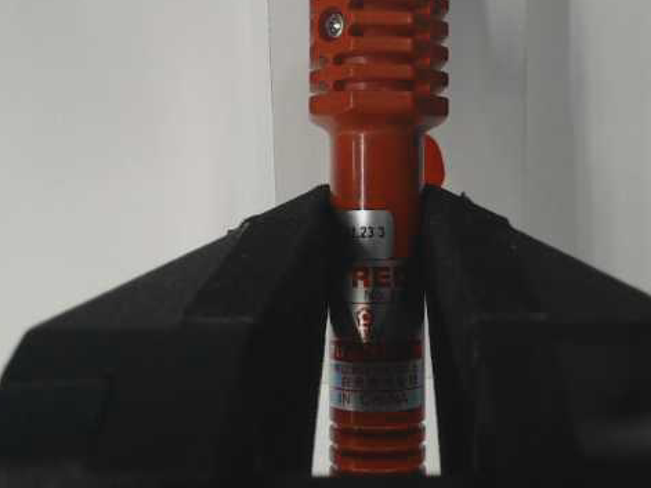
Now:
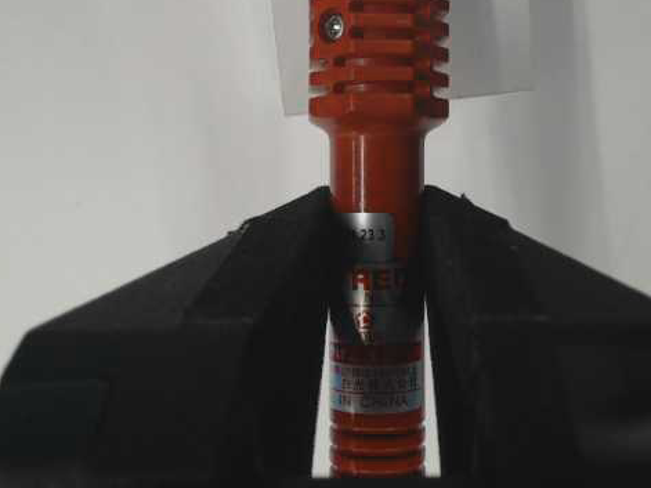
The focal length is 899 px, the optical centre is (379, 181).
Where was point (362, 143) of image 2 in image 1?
moved
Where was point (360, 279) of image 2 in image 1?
moved
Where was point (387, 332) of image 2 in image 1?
moved
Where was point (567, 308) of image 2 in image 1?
on the gripper
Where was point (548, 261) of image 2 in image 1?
on the gripper
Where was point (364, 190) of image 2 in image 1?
moved
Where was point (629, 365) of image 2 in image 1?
on the gripper
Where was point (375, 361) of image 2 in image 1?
moved
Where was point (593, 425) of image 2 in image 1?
on the gripper
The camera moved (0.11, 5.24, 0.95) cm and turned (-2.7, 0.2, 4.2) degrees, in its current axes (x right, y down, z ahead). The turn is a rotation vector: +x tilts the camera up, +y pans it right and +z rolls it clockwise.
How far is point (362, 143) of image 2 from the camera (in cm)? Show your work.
Match in image 1: it moved, so can't triangulate
Depth by eye: about 15.0 cm
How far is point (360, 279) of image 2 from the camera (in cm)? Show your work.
Match in image 1: it moved, so can't triangulate
Depth by eye: about 14.9 cm
